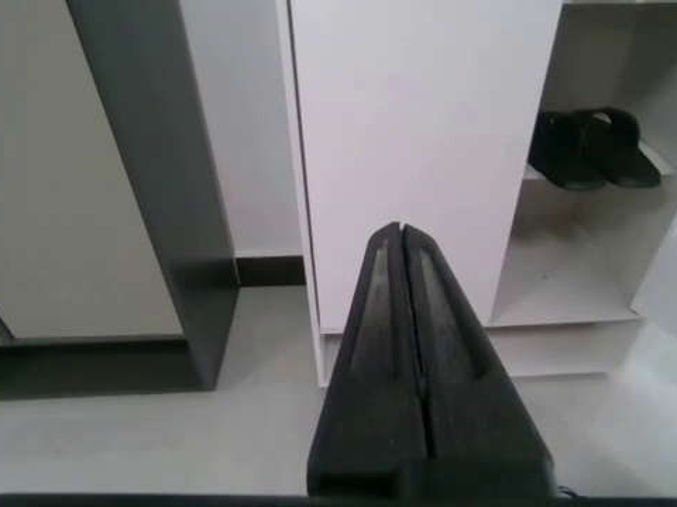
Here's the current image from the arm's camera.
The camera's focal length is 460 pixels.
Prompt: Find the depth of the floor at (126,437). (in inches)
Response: 26.7

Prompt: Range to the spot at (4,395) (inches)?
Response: 29.0

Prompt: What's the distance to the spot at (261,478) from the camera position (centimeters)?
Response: 62.5

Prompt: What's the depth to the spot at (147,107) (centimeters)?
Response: 54.8

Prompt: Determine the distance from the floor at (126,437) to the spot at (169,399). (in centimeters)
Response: 7.9

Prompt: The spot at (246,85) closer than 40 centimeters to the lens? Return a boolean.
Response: false

